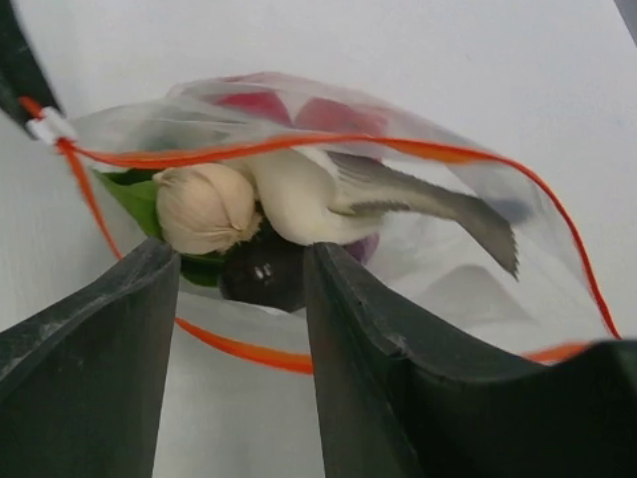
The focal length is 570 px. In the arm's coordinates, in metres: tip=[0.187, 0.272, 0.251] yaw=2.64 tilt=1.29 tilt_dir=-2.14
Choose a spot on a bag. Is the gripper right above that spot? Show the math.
Bag: pixel (466, 299)
Where the gripper would land: (147, 354)
Error right in the picture ≈ 0.243 m
Error up in the picture ≈ 0.050 m
Picture right, in the arm's axes = (cos(yaw), sin(yaw)) = (cos(2.64), sin(2.64)) = (-0.877, 0.481)
Picture up, in the arm's axes = (-sin(yaw), cos(yaw)) = (-0.481, -0.877)
Move = error right × picture right + error up × picture up = 0.243 × (-0.877, 0.481) + 0.050 × (-0.481, -0.877) = (-0.237, 0.073) m
Goal = tip + move = (0.187, 0.272) + (-0.237, 0.073) = (-0.050, 0.345) m
Distance to move = √((-0.237)² + 0.073²) = 0.248 m
Lined up (within 0.02 m)? 0.248 ≥ 0.02, so no
